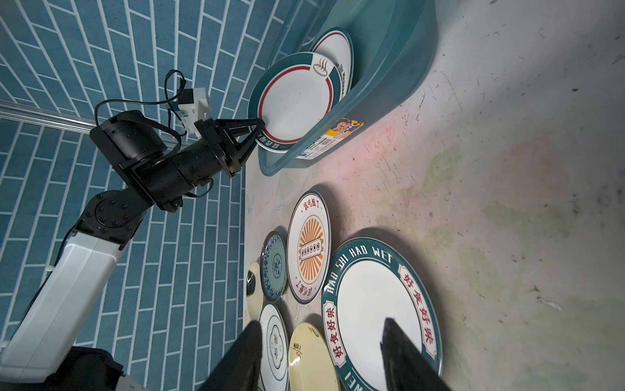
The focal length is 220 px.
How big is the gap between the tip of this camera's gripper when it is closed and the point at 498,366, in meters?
0.171

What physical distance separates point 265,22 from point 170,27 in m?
0.200

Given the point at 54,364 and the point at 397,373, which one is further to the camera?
the point at 54,364

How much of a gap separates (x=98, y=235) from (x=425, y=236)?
1.356ft

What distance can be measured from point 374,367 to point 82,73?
863 mm

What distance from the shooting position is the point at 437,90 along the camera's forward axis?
0.229m

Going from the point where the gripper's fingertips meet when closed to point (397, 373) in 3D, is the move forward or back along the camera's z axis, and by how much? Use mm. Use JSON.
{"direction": "back", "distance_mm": 21}

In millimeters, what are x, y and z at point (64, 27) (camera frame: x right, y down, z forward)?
(-514, -335, 453)

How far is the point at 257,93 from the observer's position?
1.251 feet

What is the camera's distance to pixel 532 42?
0.554 feet

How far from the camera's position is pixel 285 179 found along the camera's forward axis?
542 millimetres

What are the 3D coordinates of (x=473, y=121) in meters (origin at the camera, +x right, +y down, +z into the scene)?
(0.144, -0.068, 0.199)

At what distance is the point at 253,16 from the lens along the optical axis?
0.457 meters

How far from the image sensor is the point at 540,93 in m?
0.162

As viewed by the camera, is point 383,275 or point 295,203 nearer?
point 383,275

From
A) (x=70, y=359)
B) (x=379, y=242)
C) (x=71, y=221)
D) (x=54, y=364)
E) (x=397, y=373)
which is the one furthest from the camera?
(x=71, y=221)

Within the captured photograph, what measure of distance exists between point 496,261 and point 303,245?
0.989 feet

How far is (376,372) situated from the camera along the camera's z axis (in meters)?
0.263

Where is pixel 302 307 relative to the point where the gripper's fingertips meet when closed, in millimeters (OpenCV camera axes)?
(-23, 139, 327)

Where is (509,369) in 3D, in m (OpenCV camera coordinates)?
(0.145, 0.115, 0.162)

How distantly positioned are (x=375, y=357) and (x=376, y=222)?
0.152 meters

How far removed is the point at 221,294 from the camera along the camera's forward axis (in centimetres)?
77.7

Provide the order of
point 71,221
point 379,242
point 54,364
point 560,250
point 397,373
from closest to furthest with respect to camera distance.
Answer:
point 397,373, point 560,250, point 379,242, point 54,364, point 71,221

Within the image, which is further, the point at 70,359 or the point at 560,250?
the point at 70,359

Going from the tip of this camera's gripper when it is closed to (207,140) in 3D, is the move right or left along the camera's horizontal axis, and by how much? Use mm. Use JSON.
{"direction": "left", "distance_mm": 165}

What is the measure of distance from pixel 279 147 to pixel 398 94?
0.208 meters

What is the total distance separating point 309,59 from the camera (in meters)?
0.368
